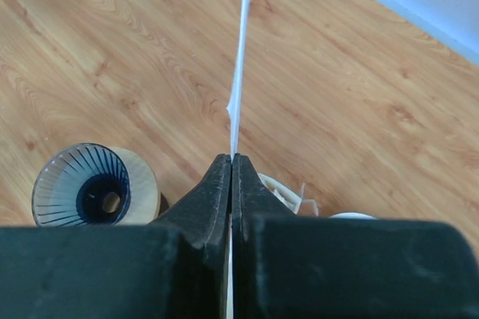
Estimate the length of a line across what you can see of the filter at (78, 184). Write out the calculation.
Actual span ≈ 9.0 cm
Endpoints: (35, 184), (129, 184)
Apparent span = 129 − 35 = 94 px
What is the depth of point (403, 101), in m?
0.54
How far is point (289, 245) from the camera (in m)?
0.03
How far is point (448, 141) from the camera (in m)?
0.52
